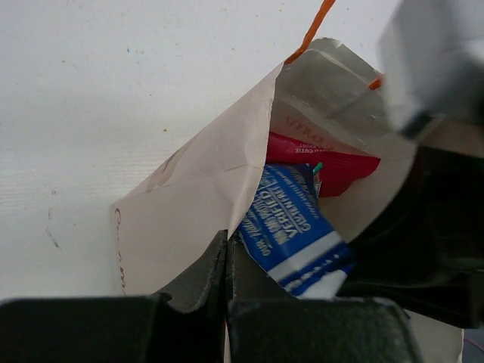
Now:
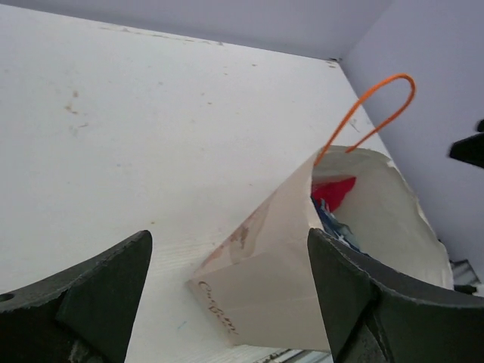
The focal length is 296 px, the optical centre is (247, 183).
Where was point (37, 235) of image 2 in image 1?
[22, 122]
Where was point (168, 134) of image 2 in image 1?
[193, 21]
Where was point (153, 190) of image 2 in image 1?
[169, 89]
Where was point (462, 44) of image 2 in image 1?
out of view
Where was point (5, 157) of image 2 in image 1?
out of view
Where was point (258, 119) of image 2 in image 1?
[303, 23]
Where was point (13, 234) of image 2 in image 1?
out of view
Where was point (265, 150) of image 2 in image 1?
hidden
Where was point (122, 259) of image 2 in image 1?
on the gripper
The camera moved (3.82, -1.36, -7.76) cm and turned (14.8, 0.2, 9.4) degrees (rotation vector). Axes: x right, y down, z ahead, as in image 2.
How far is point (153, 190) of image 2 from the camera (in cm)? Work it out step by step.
Match in image 1: (169, 89)
Lens distortion: small
Corrected for the turn = (169, 89) rotated by (-14.8, -0.2, -9.4) degrees = (163, 181)
Shift in x = 163 - 153 = 10 px
Pixels from centre = 163 - 247 = -84 px
Depth = (focal length * move right - pixels from centre * move ahead) / shift = (296 * 3.82 - (-84) * (-7.76)) / 10 = (1130.72 - 651.84) / 10 = 478.88 / 10 = 47.9 cm
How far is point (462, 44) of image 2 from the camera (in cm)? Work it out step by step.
Match in image 1: out of view, so can't triangulate
Depth by eye: about 73.4 cm
